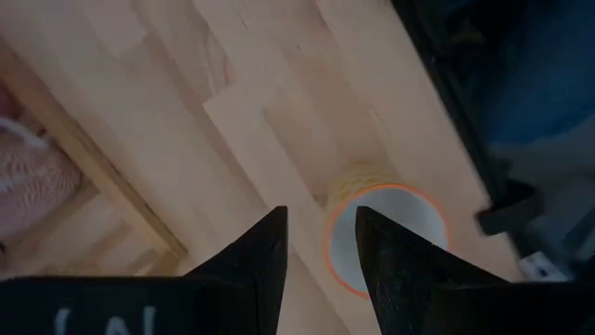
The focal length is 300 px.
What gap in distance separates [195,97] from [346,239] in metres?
0.197

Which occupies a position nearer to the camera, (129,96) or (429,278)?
(429,278)

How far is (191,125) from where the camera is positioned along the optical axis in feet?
0.975

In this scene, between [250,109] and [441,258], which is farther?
[250,109]

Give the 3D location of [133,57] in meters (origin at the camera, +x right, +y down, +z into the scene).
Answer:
(-0.159, -0.108, 0.285)

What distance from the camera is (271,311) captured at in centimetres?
7.6

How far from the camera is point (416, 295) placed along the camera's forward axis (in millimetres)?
65

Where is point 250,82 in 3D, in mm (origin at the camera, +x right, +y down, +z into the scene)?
(-47, -83, 285)

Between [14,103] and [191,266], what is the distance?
0.773 ft

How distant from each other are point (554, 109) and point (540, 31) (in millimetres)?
72

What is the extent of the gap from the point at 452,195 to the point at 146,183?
31.5cm

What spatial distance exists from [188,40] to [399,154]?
22.7 centimetres

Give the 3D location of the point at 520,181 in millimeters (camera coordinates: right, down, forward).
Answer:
(219, 11, 296)

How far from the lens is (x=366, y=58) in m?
0.274

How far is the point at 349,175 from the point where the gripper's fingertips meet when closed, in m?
0.176

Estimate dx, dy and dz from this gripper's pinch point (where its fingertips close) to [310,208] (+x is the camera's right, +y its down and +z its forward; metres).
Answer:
(0.002, 0.021, 0.202)

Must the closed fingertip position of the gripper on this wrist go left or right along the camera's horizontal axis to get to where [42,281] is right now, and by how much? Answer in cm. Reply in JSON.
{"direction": "left", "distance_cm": 4.1}

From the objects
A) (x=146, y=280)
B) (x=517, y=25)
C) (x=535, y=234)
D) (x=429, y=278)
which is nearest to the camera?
(x=146, y=280)

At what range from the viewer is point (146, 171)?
311 mm

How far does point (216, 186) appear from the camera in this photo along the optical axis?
31.1 centimetres

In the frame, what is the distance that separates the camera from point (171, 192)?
1.034 ft

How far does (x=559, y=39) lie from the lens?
26.4 centimetres

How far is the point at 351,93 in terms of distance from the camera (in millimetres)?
282

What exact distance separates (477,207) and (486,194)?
1.7cm

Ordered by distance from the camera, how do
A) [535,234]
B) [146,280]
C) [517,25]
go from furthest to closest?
1. [535,234]
2. [517,25]
3. [146,280]

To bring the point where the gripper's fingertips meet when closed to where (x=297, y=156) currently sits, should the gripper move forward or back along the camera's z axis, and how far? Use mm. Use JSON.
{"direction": "forward", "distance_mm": 190}

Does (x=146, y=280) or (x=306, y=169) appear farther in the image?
(x=306, y=169)
